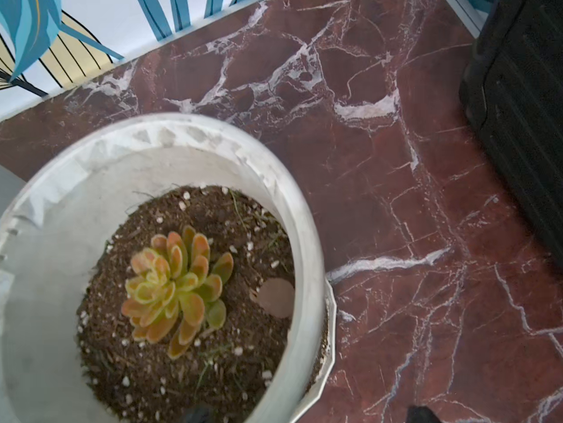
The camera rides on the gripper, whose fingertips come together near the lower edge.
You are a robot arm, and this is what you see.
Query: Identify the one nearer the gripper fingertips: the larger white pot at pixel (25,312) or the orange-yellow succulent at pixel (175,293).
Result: the orange-yellow succulent
